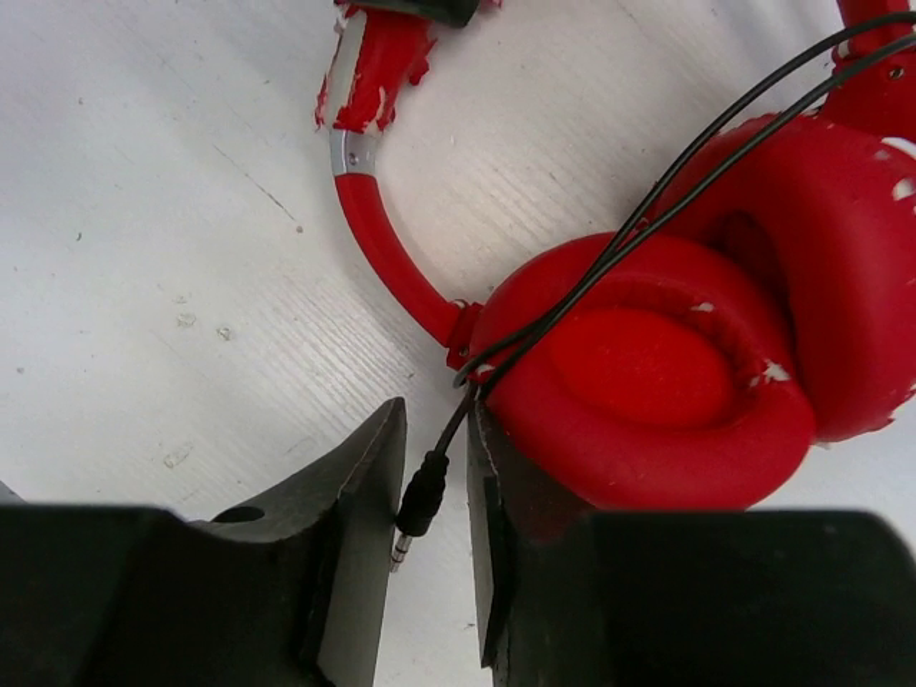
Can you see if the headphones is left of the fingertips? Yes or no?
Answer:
no
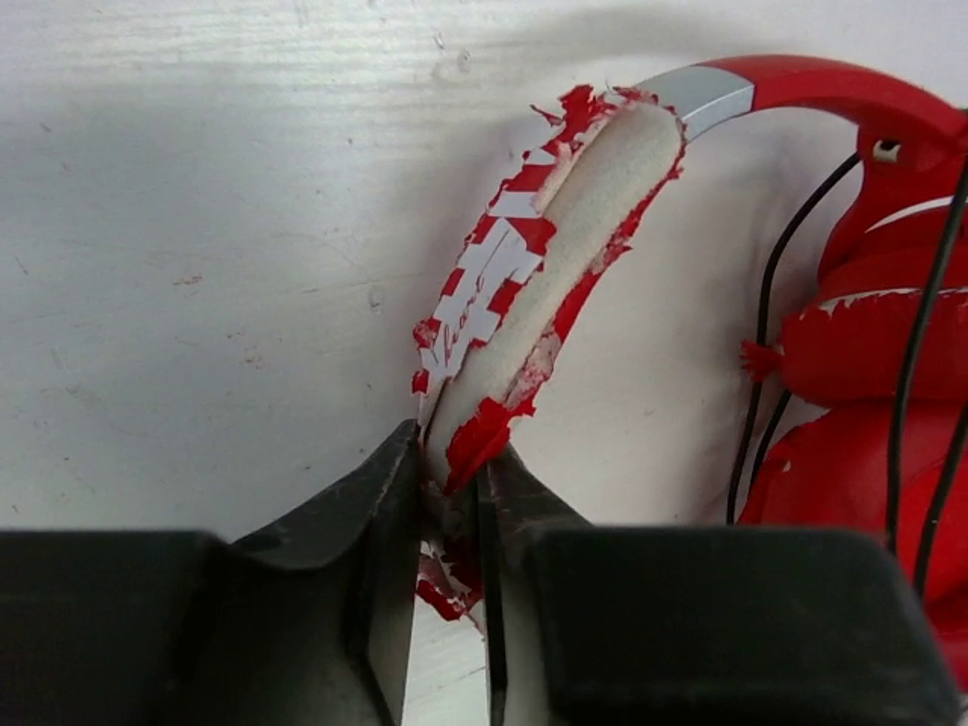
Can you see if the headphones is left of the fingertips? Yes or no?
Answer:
no
